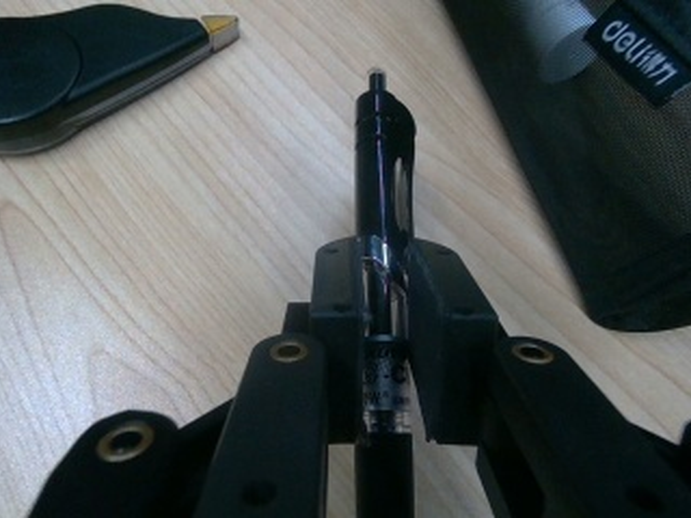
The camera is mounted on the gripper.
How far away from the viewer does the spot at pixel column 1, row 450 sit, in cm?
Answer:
Around 11.4 centimetres.
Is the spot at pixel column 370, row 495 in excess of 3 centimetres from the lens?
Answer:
Yes.
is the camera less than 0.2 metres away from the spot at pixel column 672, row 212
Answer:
Yes.
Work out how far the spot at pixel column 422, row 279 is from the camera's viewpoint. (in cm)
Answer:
Around 8.9 centimetres.
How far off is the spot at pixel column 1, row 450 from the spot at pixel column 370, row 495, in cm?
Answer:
Around 9.5 centimetres.
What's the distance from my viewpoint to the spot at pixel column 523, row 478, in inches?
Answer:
Around 2.6 inches.
